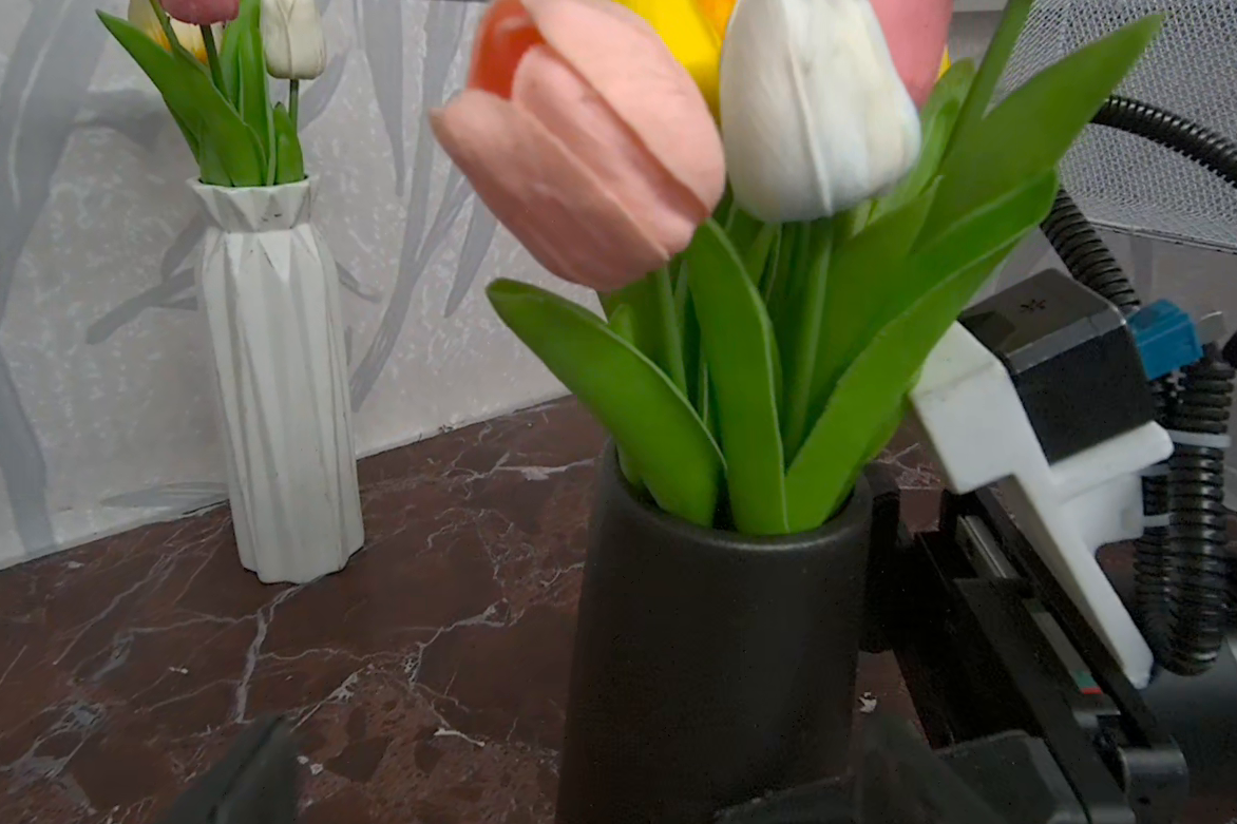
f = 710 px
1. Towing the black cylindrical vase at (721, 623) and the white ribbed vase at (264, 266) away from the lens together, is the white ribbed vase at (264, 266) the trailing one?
No.
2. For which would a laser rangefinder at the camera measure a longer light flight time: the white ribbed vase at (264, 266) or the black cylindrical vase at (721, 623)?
The white ribbed vase.
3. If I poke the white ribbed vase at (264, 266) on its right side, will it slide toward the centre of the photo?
No.
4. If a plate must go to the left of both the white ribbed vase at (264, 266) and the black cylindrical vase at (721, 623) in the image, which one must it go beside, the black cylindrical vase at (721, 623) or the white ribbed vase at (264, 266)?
The white ribbed vase.
